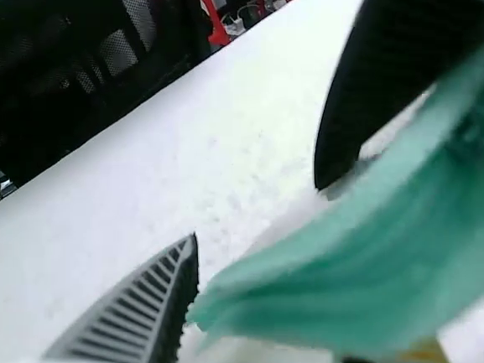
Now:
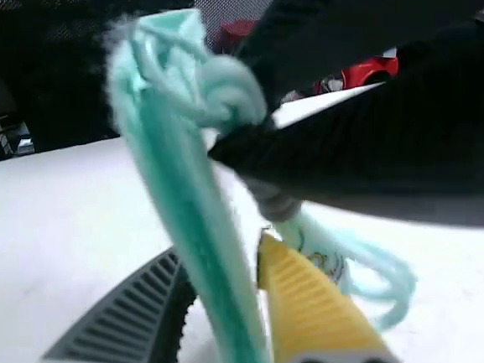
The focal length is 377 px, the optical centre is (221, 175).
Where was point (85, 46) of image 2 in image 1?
[19, 68]
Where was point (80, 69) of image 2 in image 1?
[25, 91]
